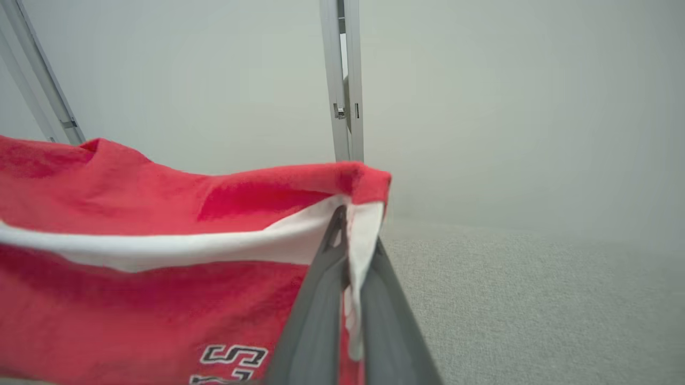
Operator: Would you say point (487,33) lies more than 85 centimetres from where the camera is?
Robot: no
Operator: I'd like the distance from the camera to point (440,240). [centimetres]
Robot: 37 centimetres
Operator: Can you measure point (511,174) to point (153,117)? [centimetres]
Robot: 103 centimetres
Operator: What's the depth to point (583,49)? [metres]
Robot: 0.47 metres
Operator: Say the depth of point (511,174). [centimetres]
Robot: 61 centimetres
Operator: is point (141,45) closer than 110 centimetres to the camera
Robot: yes
